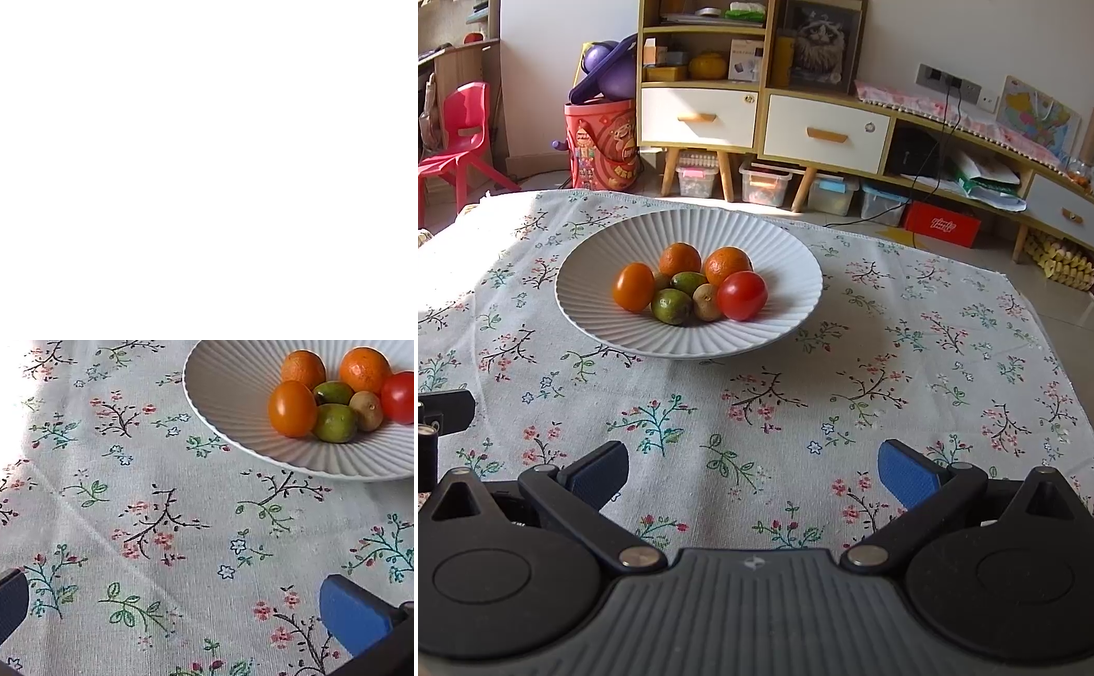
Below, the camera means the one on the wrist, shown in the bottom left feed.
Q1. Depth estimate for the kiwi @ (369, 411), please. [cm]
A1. ~29.8 centimetres

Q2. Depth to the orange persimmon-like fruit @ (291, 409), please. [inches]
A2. ~11.2 inches

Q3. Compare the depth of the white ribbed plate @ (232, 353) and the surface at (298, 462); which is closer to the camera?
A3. The surface at (298, 462)

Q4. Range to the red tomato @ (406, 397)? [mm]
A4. ~282 millimetres

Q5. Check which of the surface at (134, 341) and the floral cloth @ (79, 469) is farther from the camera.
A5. The surface at (134, 341)

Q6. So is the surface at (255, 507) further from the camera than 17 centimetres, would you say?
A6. Yes

